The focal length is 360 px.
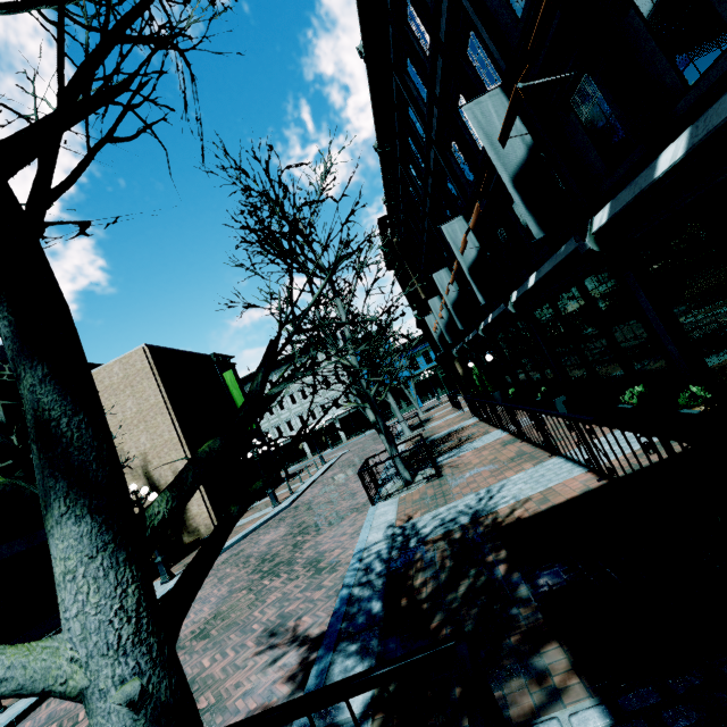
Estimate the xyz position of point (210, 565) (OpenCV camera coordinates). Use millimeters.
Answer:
(-765, 1009, 1819)

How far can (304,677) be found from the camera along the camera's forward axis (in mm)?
4445

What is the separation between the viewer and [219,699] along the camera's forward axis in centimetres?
483

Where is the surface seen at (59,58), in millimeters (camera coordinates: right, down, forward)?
(-1356, -1361, 1622)

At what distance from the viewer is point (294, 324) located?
7.01 ft

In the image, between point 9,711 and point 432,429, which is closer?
point 9,711

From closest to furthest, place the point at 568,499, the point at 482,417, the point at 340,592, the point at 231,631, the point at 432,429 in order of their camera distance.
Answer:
the point at 568,499 → the point at 340,592 → the point at 231,631 → the point at 482,417 → the point at 432,429

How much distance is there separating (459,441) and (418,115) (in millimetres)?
11201

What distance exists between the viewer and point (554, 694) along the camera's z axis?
271 cm

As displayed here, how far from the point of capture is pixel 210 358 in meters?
29.1

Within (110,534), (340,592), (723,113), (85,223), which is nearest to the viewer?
(110,534)

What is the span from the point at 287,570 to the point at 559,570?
21.6 ft

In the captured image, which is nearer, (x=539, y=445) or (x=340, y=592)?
(x=340, y=592)

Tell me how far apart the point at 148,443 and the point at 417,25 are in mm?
22983

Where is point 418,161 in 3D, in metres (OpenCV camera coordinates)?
(2.24, -8.19, 14.77)

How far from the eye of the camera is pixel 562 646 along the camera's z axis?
10.1ft

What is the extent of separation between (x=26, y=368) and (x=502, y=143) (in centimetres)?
703

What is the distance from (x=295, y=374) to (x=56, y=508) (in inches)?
52.2

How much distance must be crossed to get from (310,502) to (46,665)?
1574 cm

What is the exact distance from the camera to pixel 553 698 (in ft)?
8.82

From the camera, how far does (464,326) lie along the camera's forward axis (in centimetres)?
1628

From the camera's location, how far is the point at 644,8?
4.16 m

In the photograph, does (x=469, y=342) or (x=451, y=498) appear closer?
(x=451, y=498)
